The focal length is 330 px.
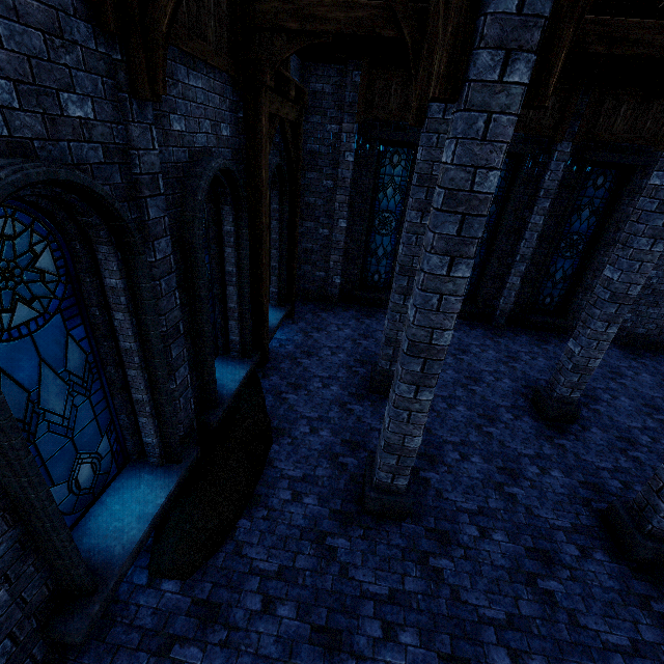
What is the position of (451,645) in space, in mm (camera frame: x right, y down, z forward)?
(1425, 3731, 3947)

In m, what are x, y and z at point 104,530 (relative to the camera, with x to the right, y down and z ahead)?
(-2.80, 2.45, 4.09)

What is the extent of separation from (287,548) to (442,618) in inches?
84.9

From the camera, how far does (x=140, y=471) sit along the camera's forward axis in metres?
4.82

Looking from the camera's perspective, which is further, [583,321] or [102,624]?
[583,321]

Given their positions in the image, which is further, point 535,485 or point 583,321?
point 583,321

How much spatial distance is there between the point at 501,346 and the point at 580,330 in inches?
150

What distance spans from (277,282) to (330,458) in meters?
5.52

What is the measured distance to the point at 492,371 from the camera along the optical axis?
30.5ft

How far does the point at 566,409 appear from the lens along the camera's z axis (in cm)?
743

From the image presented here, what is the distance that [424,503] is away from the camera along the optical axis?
18.2 ft

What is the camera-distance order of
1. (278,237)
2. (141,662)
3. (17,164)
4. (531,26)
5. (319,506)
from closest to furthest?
1. (17,164)
2. (531,26)
3. (141,662)
4. (319,506)
5. (278,237)

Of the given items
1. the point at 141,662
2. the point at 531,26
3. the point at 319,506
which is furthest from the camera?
the point at 319,506

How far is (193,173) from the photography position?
461cm

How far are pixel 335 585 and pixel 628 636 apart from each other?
3.73m

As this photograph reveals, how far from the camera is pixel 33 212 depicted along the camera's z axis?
3002 mm

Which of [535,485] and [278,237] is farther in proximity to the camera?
[278,237]

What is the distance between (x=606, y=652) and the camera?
4031 mm

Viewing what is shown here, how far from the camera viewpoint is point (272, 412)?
279 inches

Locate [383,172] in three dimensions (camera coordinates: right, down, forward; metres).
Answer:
(1.63, -5.05, 10.53)

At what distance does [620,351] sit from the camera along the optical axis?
36.6 feet

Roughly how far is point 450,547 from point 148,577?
4186 millimetres

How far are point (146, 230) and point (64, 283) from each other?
101cm
